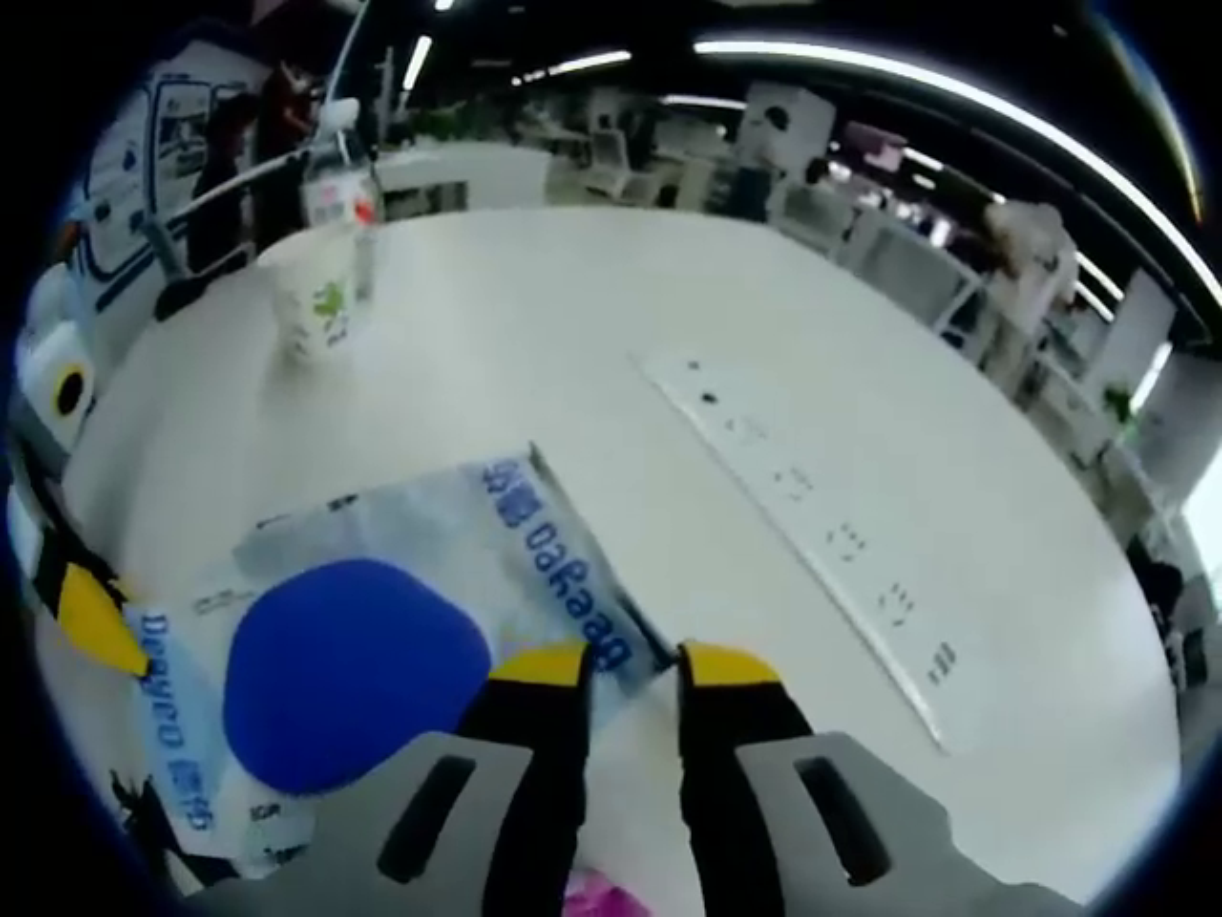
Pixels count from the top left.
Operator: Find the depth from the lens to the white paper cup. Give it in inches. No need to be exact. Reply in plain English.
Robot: The white paper cup sits about 6 in away.
